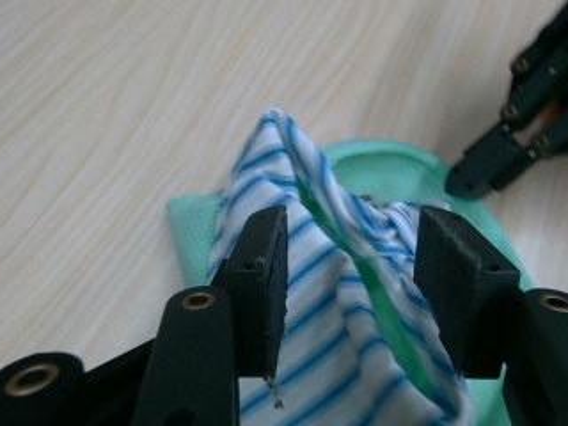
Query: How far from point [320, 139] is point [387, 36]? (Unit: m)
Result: 0.11 m
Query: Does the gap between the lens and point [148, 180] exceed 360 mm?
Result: no
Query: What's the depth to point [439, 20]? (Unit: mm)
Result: 276 mm
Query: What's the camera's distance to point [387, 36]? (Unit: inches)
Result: 11 in
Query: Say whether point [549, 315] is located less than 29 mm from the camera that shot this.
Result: no
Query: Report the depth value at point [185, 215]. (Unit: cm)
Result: 20 cm
